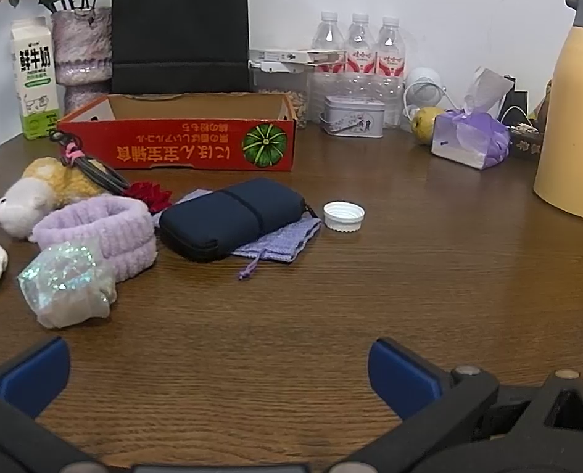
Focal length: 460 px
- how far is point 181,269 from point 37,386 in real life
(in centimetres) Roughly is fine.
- 27 centimeters
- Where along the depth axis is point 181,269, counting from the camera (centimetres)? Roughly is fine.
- 37 centimeters
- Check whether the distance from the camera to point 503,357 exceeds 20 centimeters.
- yes
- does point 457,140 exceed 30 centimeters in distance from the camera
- yes
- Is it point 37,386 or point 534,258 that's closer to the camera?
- point 37,386
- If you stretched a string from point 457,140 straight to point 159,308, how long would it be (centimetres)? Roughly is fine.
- 56 centimeters
